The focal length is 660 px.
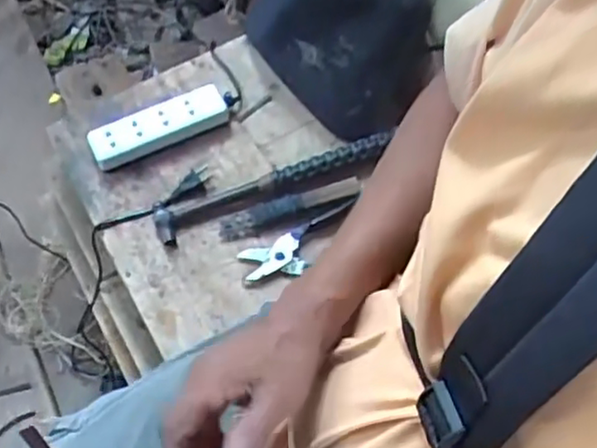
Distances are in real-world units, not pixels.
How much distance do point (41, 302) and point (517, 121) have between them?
88.8 centimetres

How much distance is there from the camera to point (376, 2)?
2.449 feet

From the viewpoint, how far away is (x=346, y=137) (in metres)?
0.79

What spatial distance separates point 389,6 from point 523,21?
1.404ft

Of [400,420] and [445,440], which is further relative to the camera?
[400,420]

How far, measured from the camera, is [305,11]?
2.490 ft

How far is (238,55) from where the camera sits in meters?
0.88

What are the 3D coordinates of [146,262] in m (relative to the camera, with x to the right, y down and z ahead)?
(-0.170, 0.043, 0.730)

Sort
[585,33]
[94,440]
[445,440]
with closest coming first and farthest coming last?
[585,33] < [445,440] < [94,440]

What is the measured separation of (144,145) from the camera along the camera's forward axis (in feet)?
2.54

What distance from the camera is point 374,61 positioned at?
2.508 feet

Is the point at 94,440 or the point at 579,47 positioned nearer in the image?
the point at 579,47

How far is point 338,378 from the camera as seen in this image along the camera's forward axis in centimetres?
40.5

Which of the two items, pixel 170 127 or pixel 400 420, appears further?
pixel 170 127

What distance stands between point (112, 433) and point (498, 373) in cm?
33.4

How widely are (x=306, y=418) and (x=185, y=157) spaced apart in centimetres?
45.0

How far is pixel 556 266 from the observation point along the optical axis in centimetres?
26.2

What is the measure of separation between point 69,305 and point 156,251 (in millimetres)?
337

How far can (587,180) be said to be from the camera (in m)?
0.26

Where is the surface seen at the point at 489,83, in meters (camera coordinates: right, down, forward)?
(0.085, -0.062, 0.309)

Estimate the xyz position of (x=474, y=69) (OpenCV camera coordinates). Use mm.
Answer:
(104, -92, 412)

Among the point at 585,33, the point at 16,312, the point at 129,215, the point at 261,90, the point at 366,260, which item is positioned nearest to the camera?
the point at 585,33

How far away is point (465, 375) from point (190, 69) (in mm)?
657
